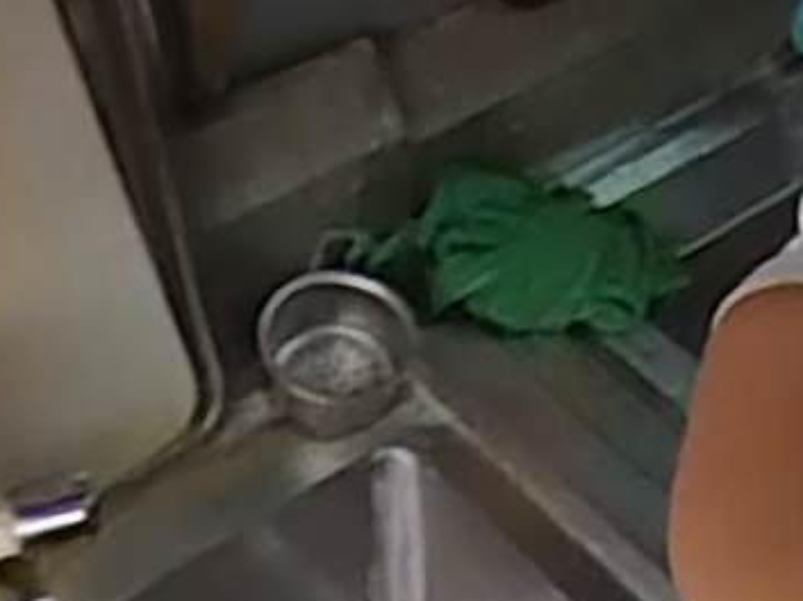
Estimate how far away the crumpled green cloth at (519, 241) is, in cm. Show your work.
Endpoints: (396, 229), (671, 293)
Real size ≈ 15.0 cm
Size in the image = √((671 - 396)² + (293 - 229)²) = 282 px
Focal length ≈ 1670 px
Depth = focal length × real size / size in the image = 1670 × 15.0 / 282 = 88.8 cm
